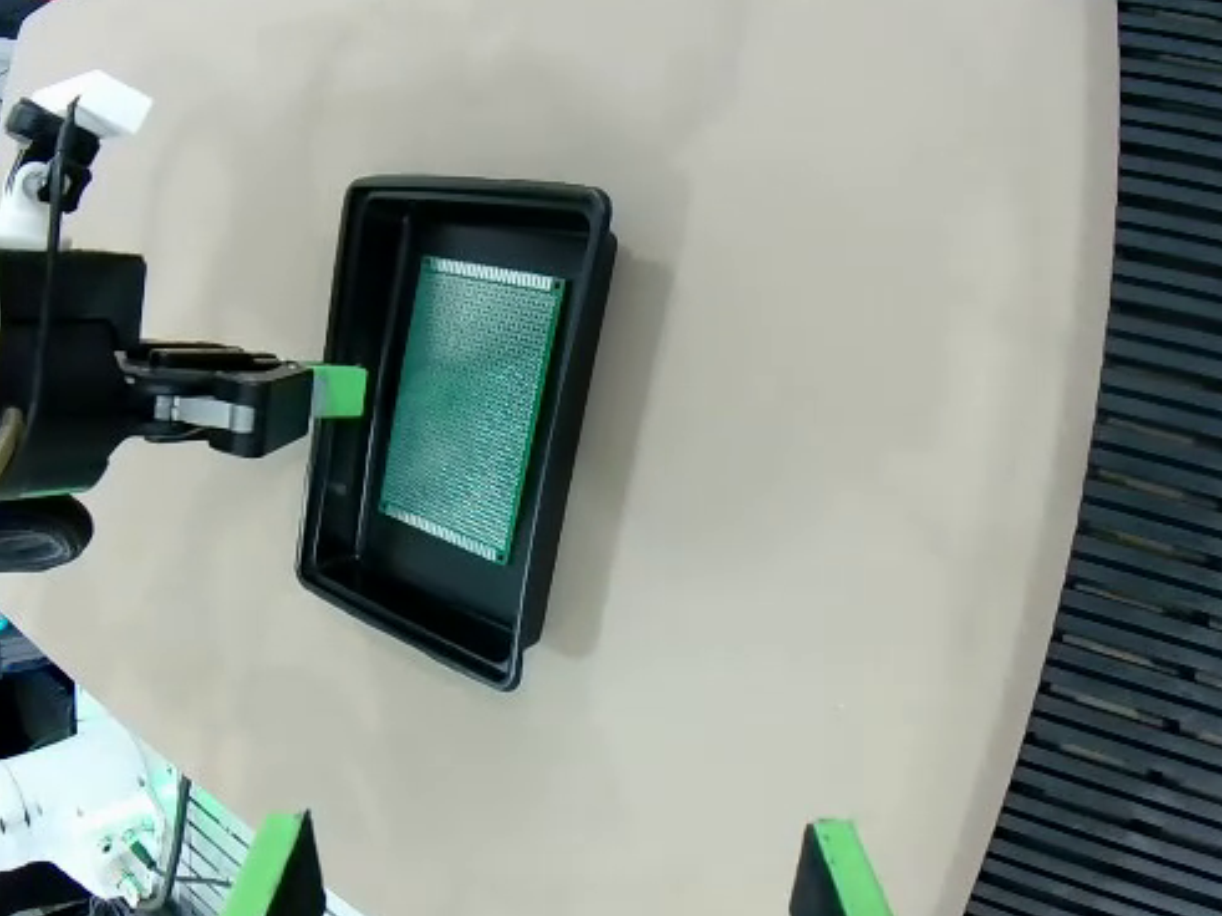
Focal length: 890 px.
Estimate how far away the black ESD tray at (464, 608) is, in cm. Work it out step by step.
Real size ≈ 19.0 cm
Edge pixels: (419, 649), (486, 181)
Size in pixels = sqrt((486 - 419)^2 + (649 - 181)^2) = 473 px
Depth = focal length * real size / size in pixels = 890 * 19.0 / 473 = 35.8 cm
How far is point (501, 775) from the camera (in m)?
0.390
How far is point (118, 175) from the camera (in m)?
0.538
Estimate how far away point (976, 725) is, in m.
0.265
